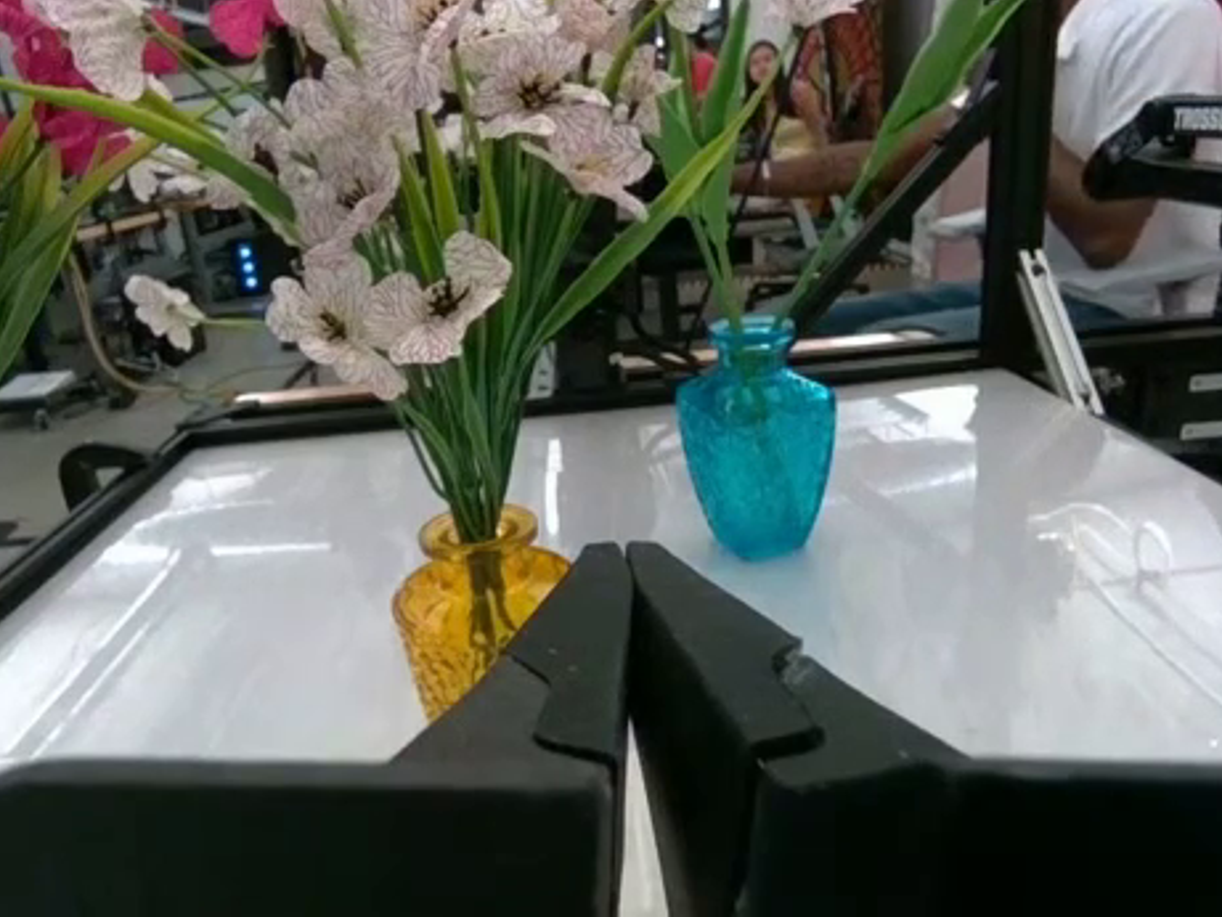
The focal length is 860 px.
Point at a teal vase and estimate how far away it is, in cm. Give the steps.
Location: (759, 414)
Opposite edges: (755, 316), (755, 557)
Apparent size = 557 - 316 = 241 px
Actual size ~ 13.4 cm
Depth = focal length * actual size / apparent size = 860 * 13.4 / 241 = 47.8 cm
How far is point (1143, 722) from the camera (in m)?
0.33
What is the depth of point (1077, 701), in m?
0.34
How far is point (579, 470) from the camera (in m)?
0.62
